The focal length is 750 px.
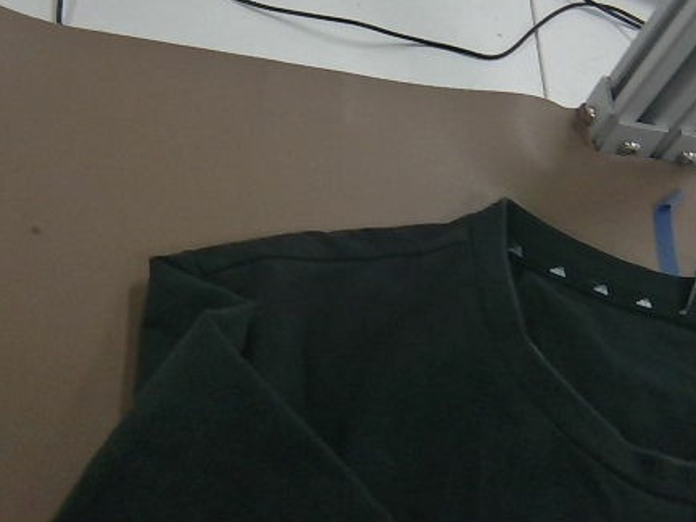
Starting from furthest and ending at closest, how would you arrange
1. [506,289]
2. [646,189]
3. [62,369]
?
[646,189], [506,289], [62,369]

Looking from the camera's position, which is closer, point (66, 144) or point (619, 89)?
point (66, 144)

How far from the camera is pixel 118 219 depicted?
1.003 feet

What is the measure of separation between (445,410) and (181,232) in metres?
0.13

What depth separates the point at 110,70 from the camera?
34.5 centimetres

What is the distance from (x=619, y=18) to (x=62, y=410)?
54.3 centimetres

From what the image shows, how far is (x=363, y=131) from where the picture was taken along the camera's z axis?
355mm

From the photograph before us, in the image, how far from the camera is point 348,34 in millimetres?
545

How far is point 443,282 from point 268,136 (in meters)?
0.11

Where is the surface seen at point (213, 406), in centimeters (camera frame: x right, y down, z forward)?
(-4.2, 4.6, 23.9)

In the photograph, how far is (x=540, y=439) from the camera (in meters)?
0.28

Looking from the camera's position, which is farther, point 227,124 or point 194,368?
point 227,124

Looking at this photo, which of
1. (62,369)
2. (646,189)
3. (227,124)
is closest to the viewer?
(62,369)

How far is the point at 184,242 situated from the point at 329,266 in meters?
0.06

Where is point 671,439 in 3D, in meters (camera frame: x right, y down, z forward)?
(0.127, 0.070, 0.296)

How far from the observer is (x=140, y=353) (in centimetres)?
26.9

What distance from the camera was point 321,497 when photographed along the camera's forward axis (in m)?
0.23

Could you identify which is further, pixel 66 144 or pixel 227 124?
pixel 227 124

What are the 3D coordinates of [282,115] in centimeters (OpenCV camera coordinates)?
(-3.1, -6.9, 35.1)

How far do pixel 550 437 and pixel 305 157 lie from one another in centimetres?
15.9

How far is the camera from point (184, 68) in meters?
0.35

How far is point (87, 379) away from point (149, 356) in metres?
0.02

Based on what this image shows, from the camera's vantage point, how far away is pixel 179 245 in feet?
1.00
